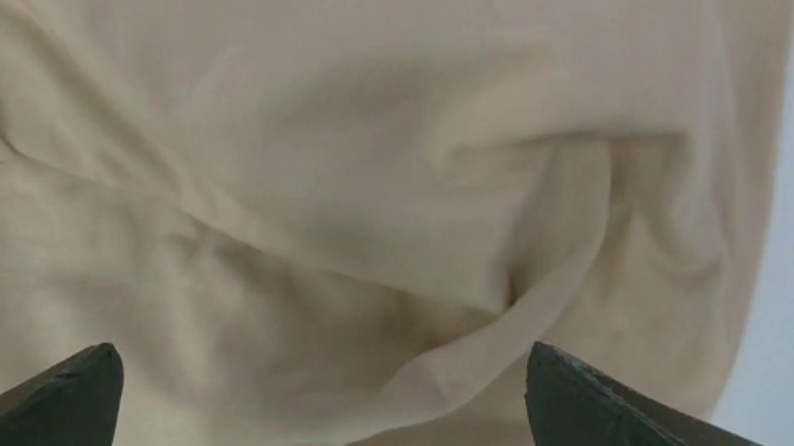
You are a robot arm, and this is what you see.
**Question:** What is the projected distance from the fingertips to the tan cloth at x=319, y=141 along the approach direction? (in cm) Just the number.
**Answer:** 7.8

